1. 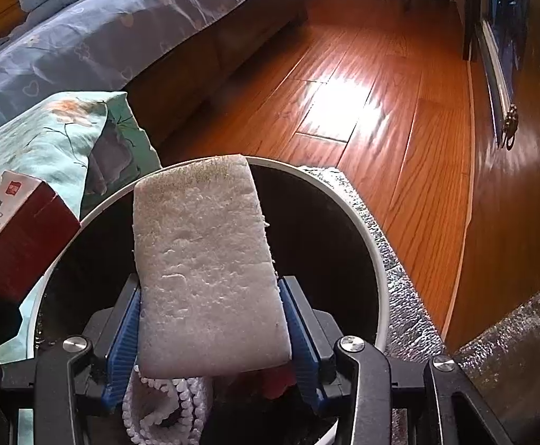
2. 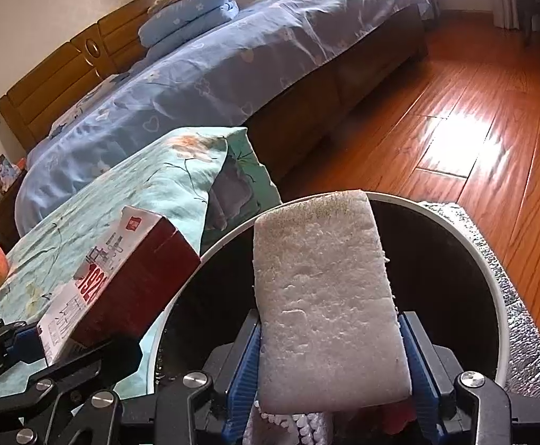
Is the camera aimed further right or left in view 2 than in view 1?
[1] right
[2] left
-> 2
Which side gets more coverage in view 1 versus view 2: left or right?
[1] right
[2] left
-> 1
